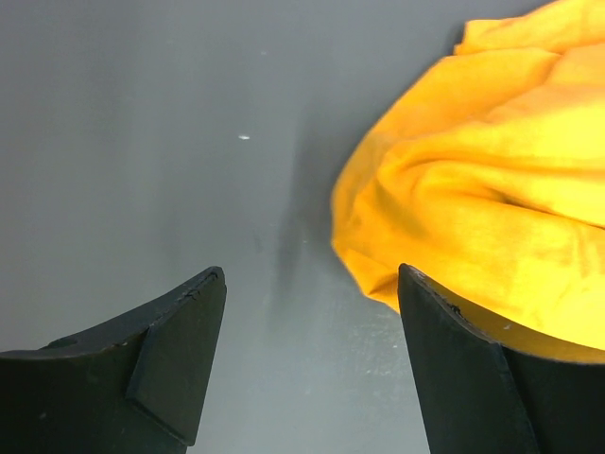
From the tips of the fingers, how far is it to the cloth at [474, 186] in centimetres? No need to be exact. Digits only.

8

